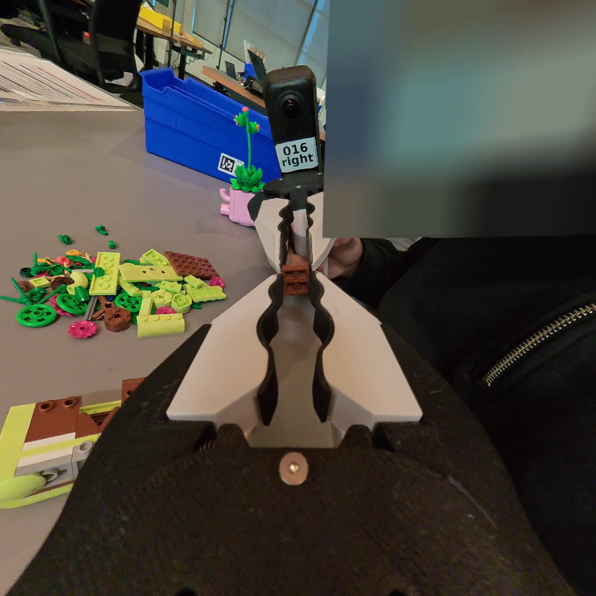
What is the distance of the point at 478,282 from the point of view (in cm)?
21.0

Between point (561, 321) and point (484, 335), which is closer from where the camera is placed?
point (561, 321)

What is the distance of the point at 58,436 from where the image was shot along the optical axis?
0.357 ft

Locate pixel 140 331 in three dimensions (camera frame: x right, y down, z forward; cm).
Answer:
(-11.6, 2.5, 18.5)

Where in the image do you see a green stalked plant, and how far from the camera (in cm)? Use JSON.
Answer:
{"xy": [246, 180], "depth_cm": 33.1}

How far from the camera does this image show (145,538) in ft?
0.14

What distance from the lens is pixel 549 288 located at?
6.36 inches

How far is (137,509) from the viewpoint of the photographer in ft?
0.15

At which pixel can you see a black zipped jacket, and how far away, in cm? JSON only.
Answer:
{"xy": [483, 387], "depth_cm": 17.6}

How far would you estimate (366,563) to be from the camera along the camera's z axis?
3.9 cm

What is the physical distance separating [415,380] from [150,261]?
23.7 cm

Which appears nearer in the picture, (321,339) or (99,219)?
(321,339)

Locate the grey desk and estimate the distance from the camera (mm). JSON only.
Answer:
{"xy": [97, 193], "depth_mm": 287}

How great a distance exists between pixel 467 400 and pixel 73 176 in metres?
0.45

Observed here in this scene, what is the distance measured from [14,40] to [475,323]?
4.34 metres

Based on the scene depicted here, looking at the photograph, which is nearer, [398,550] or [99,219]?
[398,550]

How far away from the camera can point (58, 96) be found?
1.382ft

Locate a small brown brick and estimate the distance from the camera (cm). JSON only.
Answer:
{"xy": [295, 287], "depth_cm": 14.7}

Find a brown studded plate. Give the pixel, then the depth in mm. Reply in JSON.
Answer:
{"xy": [191, 265], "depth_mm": 248}

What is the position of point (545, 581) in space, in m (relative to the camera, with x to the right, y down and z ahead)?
(0.040, 0.046, 0.040)

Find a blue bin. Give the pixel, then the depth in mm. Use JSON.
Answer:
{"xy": [200, 129], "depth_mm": 400}

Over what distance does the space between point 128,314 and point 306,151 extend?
0.21 meters

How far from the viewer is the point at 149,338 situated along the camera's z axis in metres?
0.19
